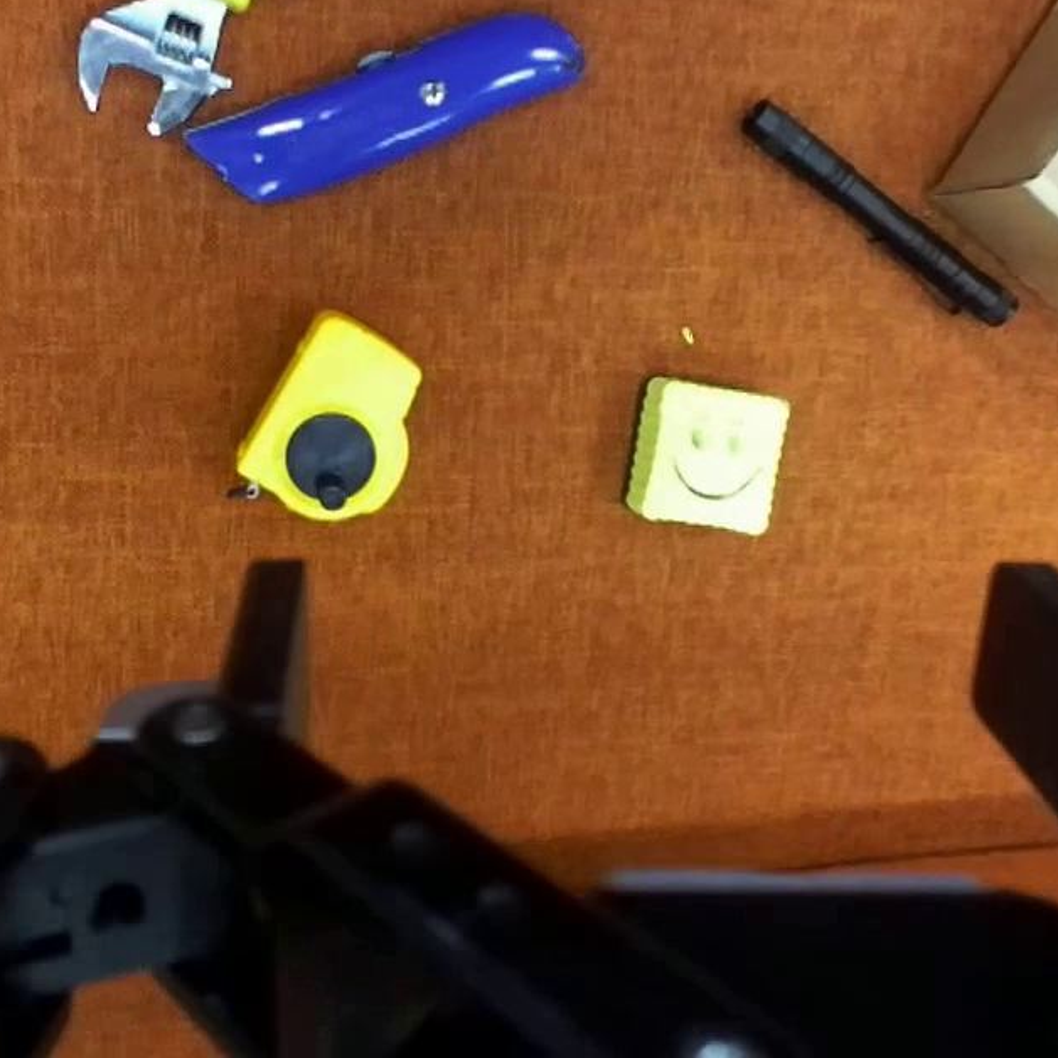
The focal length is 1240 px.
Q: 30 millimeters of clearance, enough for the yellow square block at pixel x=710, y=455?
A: no
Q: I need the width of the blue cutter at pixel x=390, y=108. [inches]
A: The blue cutter at pixel x=390, y=108 has a width of 1.3 inches.
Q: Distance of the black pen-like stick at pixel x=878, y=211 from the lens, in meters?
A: From where the picture was taken, the black pen-like stick at pixel x=878, y=211 is about 0.456 meters away.
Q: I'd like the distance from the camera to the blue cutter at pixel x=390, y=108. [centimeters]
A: Measured from the camera, the blue cutter at pixel x=390, y=108 is 40.8 centimeters away.
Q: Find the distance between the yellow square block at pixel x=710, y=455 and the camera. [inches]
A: The camera is separated from the yellow square block at pixel x=710, y=455 by 17.6 inches.
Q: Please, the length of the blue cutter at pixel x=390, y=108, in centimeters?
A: Measured along its longest side, the blue cutter at pixel x=390, y=108 is about 12.9 centimeters.
